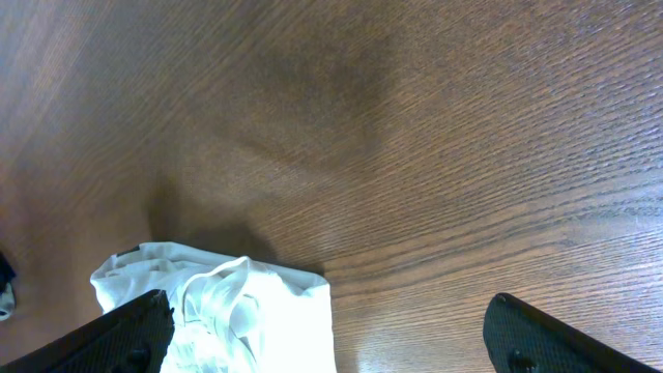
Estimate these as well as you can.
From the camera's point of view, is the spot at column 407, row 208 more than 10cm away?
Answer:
yes
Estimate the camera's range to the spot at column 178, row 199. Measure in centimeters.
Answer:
28.5cm
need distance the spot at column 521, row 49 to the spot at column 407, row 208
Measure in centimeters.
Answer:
9.6cm
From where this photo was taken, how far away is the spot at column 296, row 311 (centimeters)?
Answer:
22.3cm
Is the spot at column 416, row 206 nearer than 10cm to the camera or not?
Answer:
no
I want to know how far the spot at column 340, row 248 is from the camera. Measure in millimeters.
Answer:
224mm
